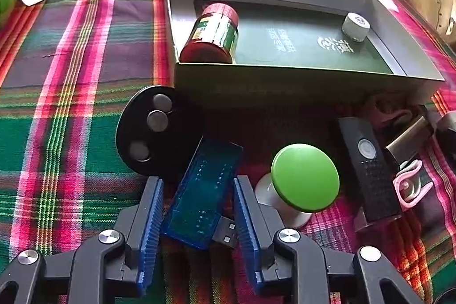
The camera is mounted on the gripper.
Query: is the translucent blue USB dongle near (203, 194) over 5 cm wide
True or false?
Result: false
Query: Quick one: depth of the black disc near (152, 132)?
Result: 12.5 cm
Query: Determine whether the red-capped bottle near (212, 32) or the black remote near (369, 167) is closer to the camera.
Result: the black remote
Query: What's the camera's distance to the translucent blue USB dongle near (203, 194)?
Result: 11.1 cm
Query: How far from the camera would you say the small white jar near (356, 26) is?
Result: 22.7 cm
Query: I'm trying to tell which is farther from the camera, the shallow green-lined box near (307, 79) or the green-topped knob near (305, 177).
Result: the shallow green-lined box
